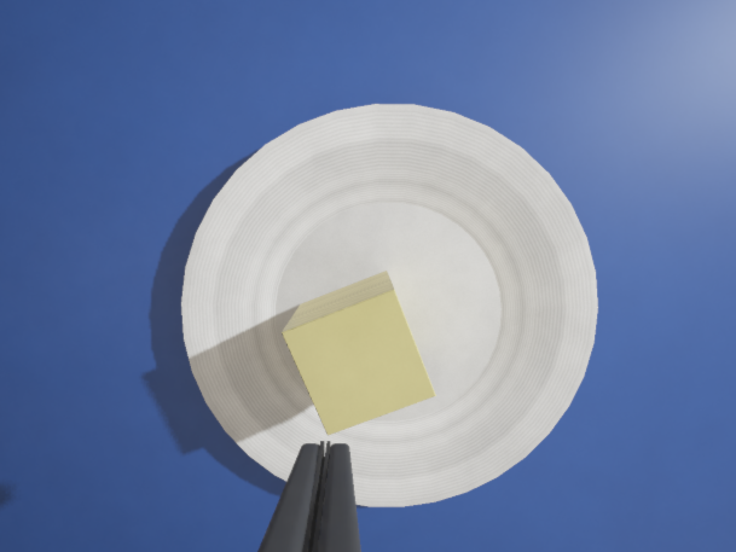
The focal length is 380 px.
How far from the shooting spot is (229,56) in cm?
21.1

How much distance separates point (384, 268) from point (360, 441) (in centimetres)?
11.2

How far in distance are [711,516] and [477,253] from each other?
251mm

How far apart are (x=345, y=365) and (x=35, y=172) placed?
0.711 feet

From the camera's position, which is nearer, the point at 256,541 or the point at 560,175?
the point at 560,175

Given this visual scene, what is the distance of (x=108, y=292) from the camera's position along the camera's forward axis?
23.3 cm

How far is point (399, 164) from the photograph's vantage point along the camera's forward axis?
0.697 ft

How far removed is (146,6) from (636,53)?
275 mm

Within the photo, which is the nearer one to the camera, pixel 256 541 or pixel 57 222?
pixel 57 222

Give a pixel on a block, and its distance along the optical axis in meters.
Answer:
(357,354), 0.178 meters

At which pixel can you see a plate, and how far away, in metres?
(450, 269), 0.229 metres

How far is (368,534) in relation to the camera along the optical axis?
0.866 feet

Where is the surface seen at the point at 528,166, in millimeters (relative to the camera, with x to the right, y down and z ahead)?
(88, -60, 208)

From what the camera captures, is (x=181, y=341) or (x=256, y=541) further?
(x=256, y=541)

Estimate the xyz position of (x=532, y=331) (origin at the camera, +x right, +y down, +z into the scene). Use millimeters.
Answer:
(100, 34, 231)

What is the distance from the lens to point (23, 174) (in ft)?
0.724

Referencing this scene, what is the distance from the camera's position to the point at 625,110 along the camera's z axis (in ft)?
0.720

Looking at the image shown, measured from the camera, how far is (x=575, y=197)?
22.7 centimetres

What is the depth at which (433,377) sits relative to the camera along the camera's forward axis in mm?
241
